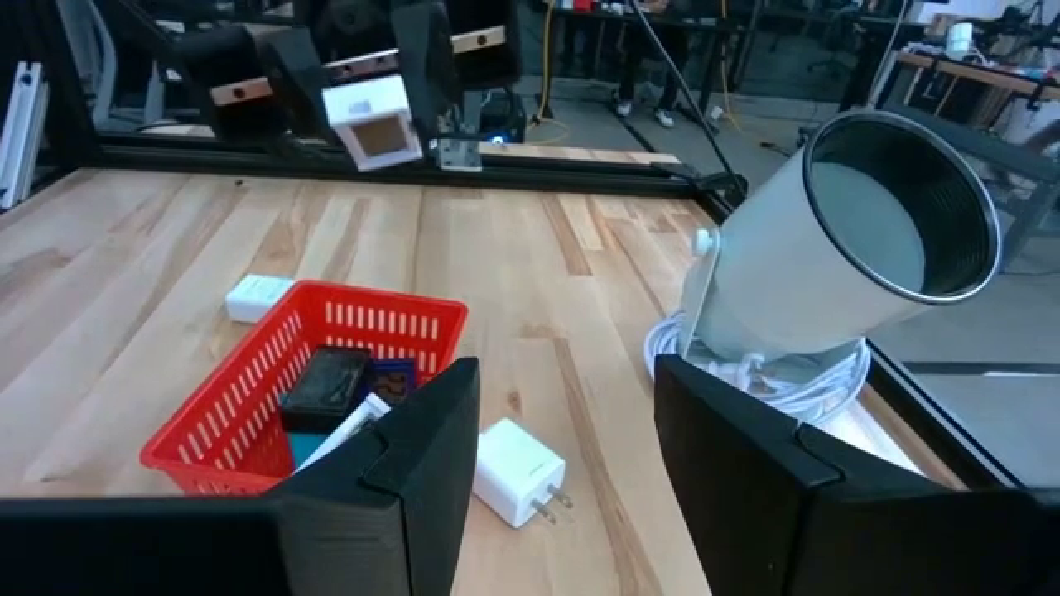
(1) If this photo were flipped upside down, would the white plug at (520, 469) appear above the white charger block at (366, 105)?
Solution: yes
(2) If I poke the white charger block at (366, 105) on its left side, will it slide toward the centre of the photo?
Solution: yes
